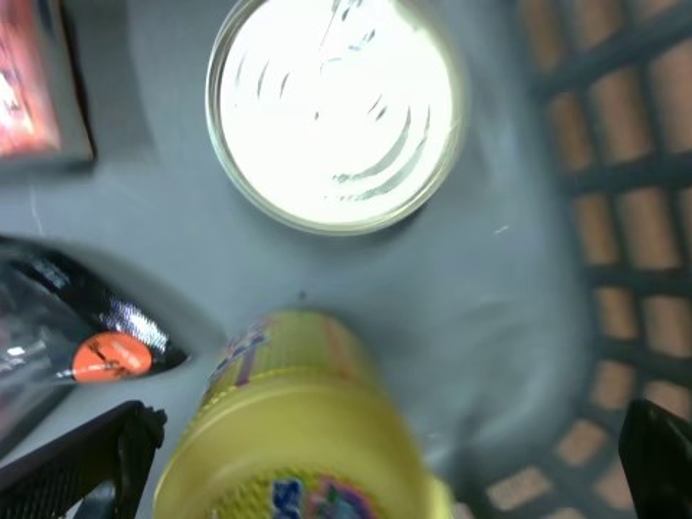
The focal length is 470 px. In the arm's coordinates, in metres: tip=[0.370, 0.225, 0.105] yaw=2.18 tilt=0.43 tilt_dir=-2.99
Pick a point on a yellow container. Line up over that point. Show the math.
Yellow container: pixel (296, 449)
Where the gripper would land: (383, 426)
Offset right in the image ≈ -0.018 m
Offset up in the image ≈ 0.003 m
Image right, in the arm's axes = (cos(yaw), sin(yaw)) = (cos(2.18), sin(2.18)) = (-0.572, 0.820)
Image up, in the arm's axes = (-sin(yaw), cos(yaw)) = (-0.820, -0.572)
Move = offset right × image right + offset up × image up = -0.018 × (-0.572, 0.820) + 0.003 × (-0.820, -0.572) = (0.008, -0.016) m
Target = tip + move = (0.370, 0.225) + (0.008, -0.016) = (0.378, 0.209) m
Distance to move = √(0.008² + (-0.016)²) = 0.018 m
Lined up to begin with (within 0.02 m)? 0.018 < 0.02, so yes
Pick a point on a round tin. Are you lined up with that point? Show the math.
Round tin: pixel (335, 91)
Where the gripper would land: (383, 426)
Offset right in the image ≈ -0.007 m
Offset up in the image ≈ 0.079 m
Image right, in the arm's axes = (cos(yaw), sin(yaw)) = (cos(2.18), sin(2.18)) = (-0.572, 0.820)
Image up, in the arm's axes = (-sin(yaw), cos(yaw)) = (-0.820, -0.572)
Move = offset right × image right + offset up × image up = -0.007 × (-0.572, 0.820) + 0.079 × (-0.820, -0.572) = (-0.061, -0.051) m
Target = tip + move = (0.370, 0.225) + (-0.061, -0.051) = (0.309, 0.174) m
Distance to move = √((-0.061)² + (-0.051)²) = 0.080 m
Lined up (within 0.02 m)? 0.080 ≥ 0.02, so no
